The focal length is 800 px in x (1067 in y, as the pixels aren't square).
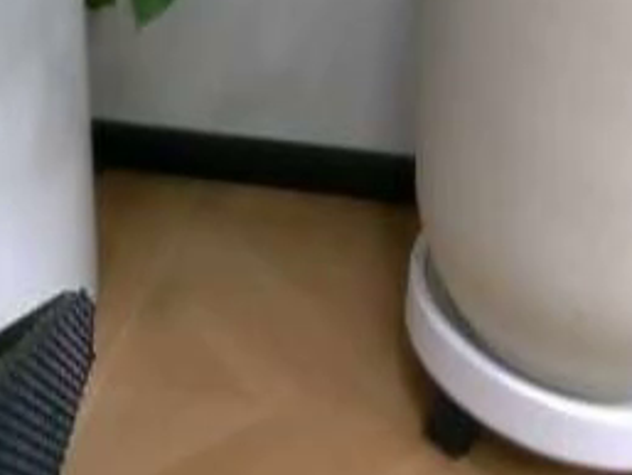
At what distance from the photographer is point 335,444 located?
86.8 cm

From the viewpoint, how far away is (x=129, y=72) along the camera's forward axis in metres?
1.251

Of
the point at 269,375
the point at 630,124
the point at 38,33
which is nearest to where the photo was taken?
the point at 630,124

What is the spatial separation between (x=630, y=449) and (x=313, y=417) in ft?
1.115

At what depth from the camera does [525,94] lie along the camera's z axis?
2.228ft

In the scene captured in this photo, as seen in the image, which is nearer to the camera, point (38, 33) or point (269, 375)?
point (38, 33)

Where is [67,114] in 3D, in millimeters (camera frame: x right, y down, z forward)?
(-267, -98, 878)

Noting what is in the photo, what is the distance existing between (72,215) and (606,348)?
1.931ft

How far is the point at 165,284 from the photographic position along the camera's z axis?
107.2 cm

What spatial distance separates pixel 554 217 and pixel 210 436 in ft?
1.335

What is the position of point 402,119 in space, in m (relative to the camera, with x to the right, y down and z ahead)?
(0.132, -0.134, 1.227)

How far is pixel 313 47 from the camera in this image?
3.964 ft

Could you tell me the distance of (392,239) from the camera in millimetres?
1180

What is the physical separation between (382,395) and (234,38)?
19.80 inches

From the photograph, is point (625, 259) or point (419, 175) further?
point (419, 175)

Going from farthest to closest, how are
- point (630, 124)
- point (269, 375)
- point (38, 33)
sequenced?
point (269, 375), point (38, 33), point (630, 124)

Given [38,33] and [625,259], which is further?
[38,33]

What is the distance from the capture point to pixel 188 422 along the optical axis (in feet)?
2.893

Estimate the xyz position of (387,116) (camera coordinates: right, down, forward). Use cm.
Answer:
(11.0, -13.6, 122.8)

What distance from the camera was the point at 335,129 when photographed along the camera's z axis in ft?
4.079

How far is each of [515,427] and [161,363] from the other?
1.390ft

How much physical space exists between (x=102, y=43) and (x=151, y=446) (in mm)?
569

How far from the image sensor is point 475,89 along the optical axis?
0.720 m
